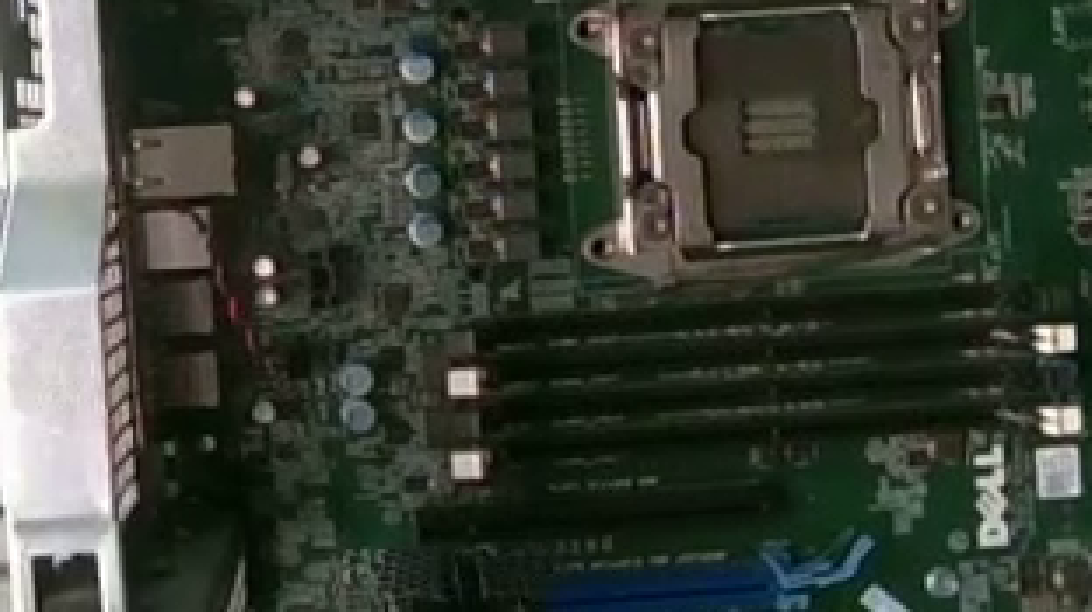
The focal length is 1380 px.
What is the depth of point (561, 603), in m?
0.349
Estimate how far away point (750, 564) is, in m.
0.354
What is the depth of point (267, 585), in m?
0.354
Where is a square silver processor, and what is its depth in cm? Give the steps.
Position in the image: (778, 103)
Endpoints: (617, 136), (942, 115)
Size in pixels = √((942 − 617)² + (136 − 115)²) = 326 px
Actual size ≈ 8.4 cm
Depth = focal length × actual size ÷ size in pixels = 1380 × 8.4 ÷ 326 = 35.6 cm
